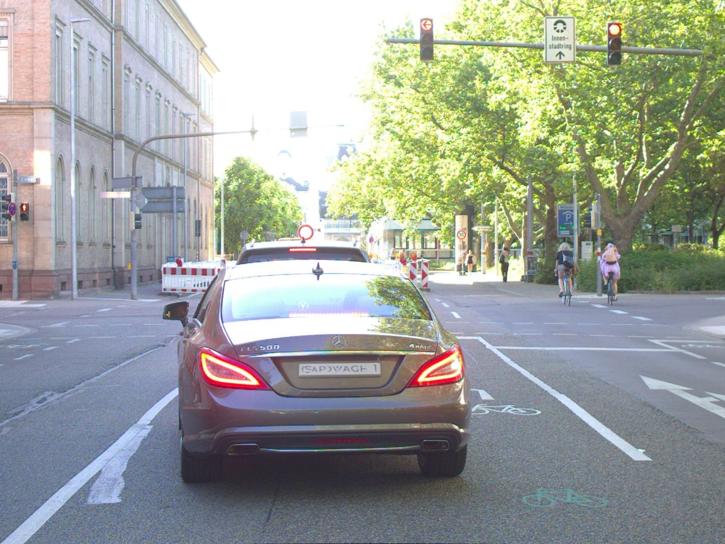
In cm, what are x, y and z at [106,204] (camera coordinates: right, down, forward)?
(-930, -244, 5632)

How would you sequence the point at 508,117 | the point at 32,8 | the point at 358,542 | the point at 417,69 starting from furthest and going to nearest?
the point at 417,69
the point at 508,117
the point at 32,8
the point at 358,542

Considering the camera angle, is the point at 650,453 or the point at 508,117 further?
the point at 508,117

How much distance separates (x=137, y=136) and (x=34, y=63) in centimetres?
1254

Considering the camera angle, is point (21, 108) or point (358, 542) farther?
point (21, 108)

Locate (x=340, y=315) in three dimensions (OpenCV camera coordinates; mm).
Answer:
(-134, 268, 9651)

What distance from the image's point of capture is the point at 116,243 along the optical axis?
57475 mm

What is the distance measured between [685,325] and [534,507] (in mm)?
23334

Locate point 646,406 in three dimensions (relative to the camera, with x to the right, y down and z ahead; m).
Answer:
(2.81, 1.32, 15.37)

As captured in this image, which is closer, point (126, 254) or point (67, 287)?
point (67, 287)

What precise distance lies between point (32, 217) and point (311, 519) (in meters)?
40.3

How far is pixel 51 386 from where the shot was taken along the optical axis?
17.9m

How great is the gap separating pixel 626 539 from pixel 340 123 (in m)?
43.5

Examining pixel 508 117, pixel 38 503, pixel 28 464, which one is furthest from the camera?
pixel 508 117

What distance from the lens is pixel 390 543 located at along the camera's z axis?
26.6 ft

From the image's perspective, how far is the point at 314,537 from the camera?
26.8ft

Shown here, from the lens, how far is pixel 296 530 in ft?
28.1

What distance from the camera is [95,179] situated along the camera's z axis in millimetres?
53430

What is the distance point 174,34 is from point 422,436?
214 feet

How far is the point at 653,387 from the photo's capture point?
17.4m

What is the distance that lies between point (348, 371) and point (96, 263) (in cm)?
4495

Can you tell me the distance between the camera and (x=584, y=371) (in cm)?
1977

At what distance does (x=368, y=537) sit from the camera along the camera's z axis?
27.0ft
